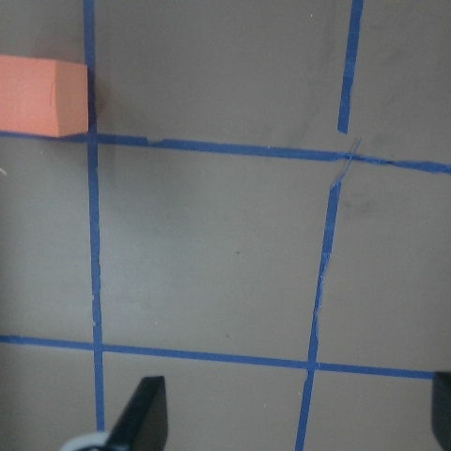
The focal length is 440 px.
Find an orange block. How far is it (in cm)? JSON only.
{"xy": [38, 93], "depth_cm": 36.2}
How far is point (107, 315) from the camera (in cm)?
48.7
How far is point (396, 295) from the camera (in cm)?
46.8
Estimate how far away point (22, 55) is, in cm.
41.3
